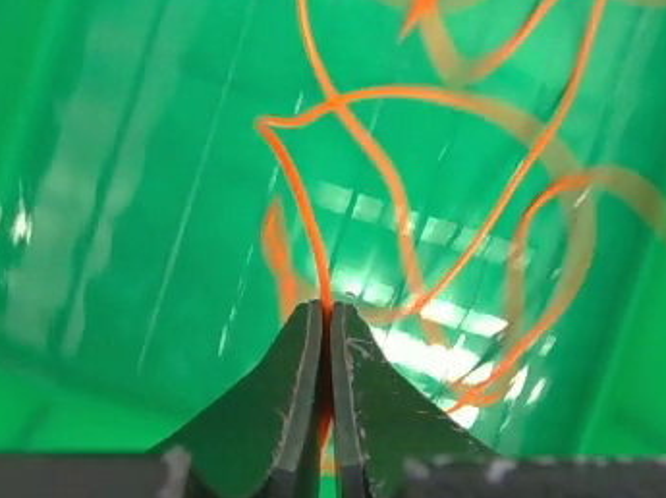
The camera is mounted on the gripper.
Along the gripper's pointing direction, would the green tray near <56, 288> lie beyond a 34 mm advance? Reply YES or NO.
YES
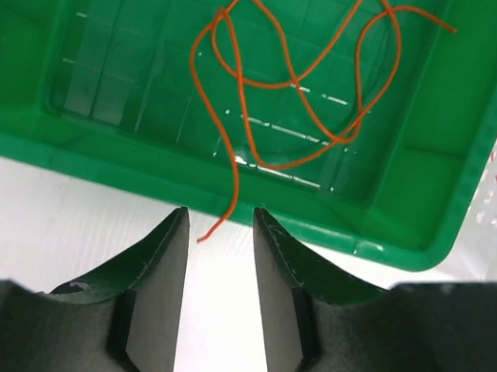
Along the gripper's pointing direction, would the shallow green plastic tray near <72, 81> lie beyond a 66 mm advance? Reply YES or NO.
YES
